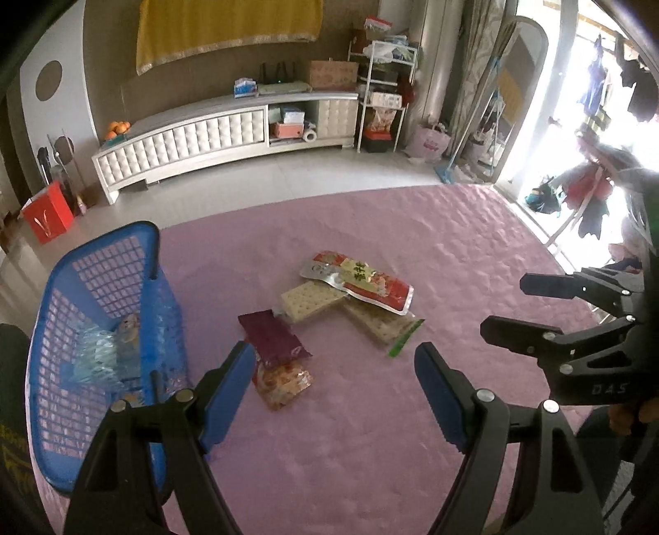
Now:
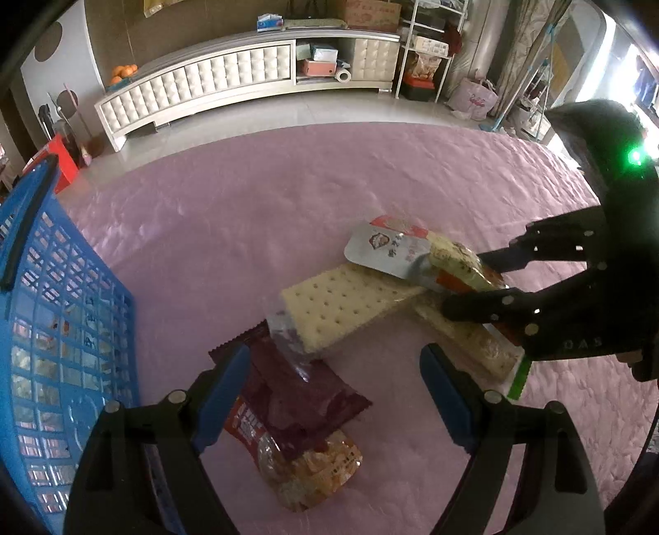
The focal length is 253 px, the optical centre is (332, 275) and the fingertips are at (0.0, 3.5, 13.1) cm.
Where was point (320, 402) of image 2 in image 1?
[292, 347]
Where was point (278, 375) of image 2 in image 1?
[275, 333]
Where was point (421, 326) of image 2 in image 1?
[345, 314]
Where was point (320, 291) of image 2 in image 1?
[299, 294]
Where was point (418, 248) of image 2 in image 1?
[334, 270]
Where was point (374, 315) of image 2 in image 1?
[324, 306]
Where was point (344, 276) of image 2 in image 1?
[311, 287]
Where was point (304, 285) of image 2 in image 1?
[291, 292]
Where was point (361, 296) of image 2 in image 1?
[318, 296]
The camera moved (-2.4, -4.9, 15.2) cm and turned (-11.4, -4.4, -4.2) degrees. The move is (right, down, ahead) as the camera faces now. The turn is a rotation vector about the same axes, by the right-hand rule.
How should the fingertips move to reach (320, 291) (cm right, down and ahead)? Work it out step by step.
Same point in image 1: (299, 294)
Lens distortion: small
Corrected for the turn = (299, 294) rotated by (11.4, 4.4, 4.2) degrees = (319, 242)
Disparity in y = 242 - 291 = -49 px
Pixels from centre = 242 - 275 = -33 px
Depth = (focal length * move down - pixels from centre * move ahead) / disparity = (253 * (-4.9) - (-33) * 15.2) / (-49) = (-1239.7 - (-501.6)) / (-49) = -738.1 / (-49) = 15.1 cm
Right of the camera = (x - centre x) * depth / focal length = (320 - 332) * 15.1 / 253 = -0.7 cm
Down from the camera = (y - centre y) * depth / focal length = (291 - 275) * 15.1 / 253 = 1.0 cm
From the fingertips = (right, down, depth) - fingertips = (-0.7, 1.0, 15.1) - (0.0, 3.5, 13.1) = (-0.7, -2.5, 2.0) cm
Between the fingers? no
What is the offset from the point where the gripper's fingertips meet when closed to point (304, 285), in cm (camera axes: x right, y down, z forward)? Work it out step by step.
Same point in image 1: (291, 292)
Lens distortion: small
Corrected for the turn = (291, 292) rotated by (11.4, 4.4, 4.2) degrees = (311, 239)
Disparity in y = 239 - 285 = -46 px
Pixels from centre = 239 - 275 = -36 px
Depth = (focal length * move down - pixels from centre * move ahead) / disparity = (253 * (-4.9) - (-36) * 15.2) / (-46) = (-1239.7 - (-547.2)) / (-46) = -692.5 / (-46) = 15.1 cm
Right of the camera = (x - centre x) * depth / focal length = (304 - 332) * 15.1 / 253 = -1.7 cm
Down from the camera = (y - centre y) * depth / focal length = (285 - 275) * 15.1 / 253 = 0.6 cm
From the fingertips = (right, down, depth) - fingertips = (-1.7, 0.6, 15.1) - (0.0, 3.5, 13.1) = (-1.7, -2.9, 2.0) cm
Between the fingers? no
